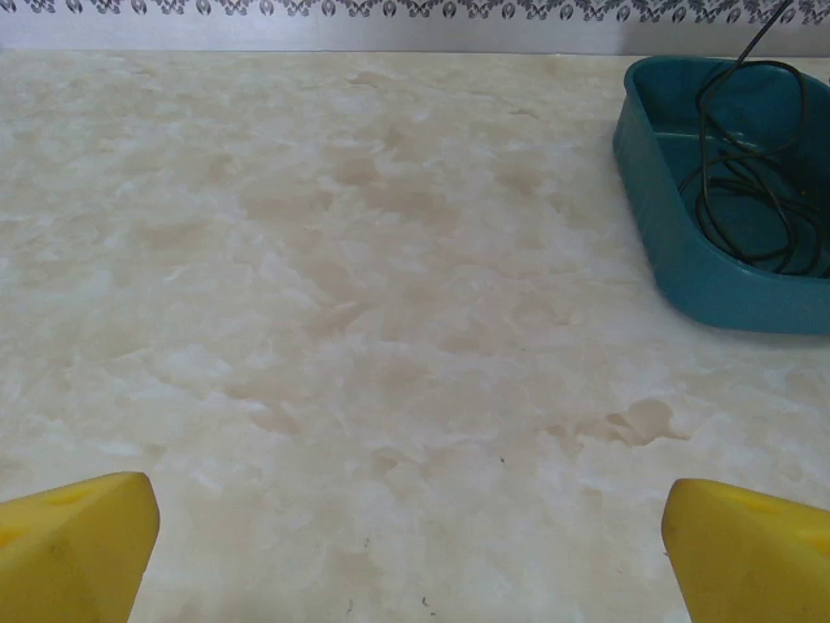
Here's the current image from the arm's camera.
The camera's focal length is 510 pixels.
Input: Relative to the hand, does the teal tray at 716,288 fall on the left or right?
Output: Right
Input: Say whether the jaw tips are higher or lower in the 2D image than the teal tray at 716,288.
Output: Lower
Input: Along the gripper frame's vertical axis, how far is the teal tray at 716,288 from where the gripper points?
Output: Down by 1.7 inches
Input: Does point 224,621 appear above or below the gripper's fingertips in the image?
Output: Below
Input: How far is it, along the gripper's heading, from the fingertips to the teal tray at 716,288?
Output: Approx. 8.0 inches
